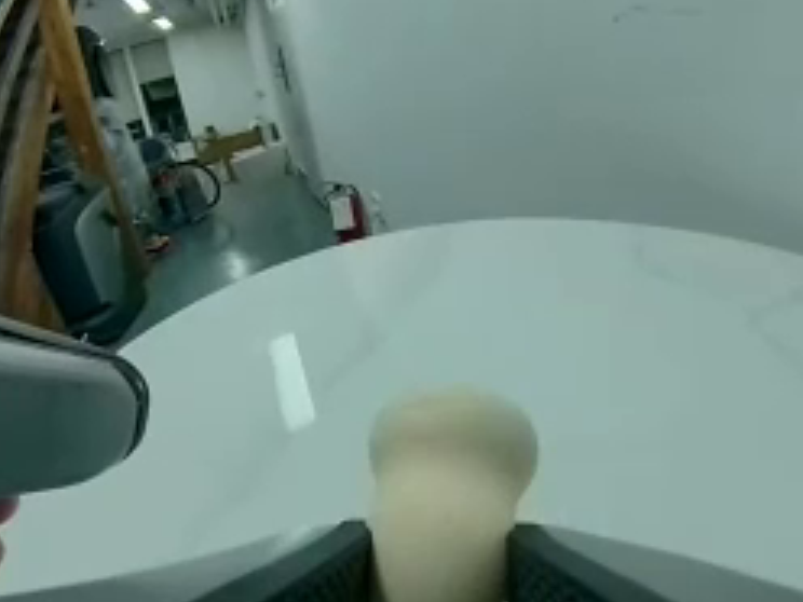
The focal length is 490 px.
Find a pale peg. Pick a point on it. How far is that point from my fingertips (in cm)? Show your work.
Where the fingertips would meet: at (412, 520), depth ≈ 10.7 cm
Pale peg: at (448, 506), depth ≈ 9.9 cm
Ahead = object depth - fingertip depth = 9.9 - 10.7 = -0.8 cm
Right of the fingertips ≈ 0.8 cm
Down from the fingertips ≈ -0.7 cm
Distance = √(ahead² + right² + down²) = √((-0.8)² + 0.8² + (-0.7)²) = 1.3 cm
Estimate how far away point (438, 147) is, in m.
1.020
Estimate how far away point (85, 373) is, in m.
0.080
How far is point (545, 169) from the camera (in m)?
0.672
